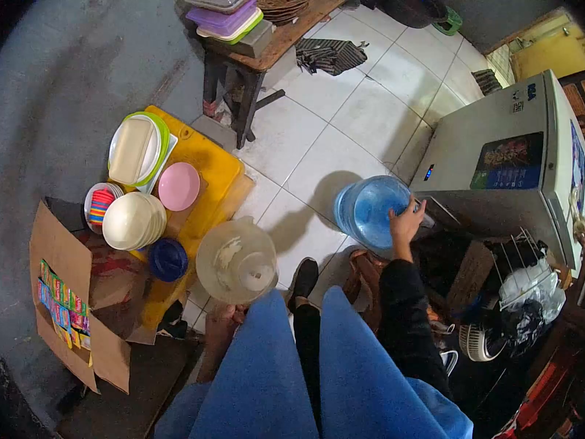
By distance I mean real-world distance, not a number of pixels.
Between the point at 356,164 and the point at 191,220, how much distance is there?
32.12 inches

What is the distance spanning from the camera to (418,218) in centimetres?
53.1

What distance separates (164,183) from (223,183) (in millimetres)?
181

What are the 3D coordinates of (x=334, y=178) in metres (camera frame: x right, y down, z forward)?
(0.198, -0.196, 1.040)

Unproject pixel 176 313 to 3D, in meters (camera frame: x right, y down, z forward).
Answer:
(-0.647, 0.514, 1.054)

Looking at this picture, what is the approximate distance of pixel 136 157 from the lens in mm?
495

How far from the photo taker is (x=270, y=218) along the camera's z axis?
110.2cm

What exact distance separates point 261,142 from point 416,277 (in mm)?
918

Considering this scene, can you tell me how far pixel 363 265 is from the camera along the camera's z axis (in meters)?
0.94

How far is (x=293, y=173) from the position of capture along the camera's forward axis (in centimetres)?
107.5

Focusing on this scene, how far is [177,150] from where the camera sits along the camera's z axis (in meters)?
0.59

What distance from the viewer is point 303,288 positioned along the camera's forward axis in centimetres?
109.6

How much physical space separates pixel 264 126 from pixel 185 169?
1.947 feet

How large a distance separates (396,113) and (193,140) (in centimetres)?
104.3

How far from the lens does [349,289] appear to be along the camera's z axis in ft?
2.97

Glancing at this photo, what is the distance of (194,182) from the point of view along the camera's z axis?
22.98 inches

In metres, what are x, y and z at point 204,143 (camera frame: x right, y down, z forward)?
(-0.258, -0.225, 0.601)

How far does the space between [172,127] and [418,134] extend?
1208mm
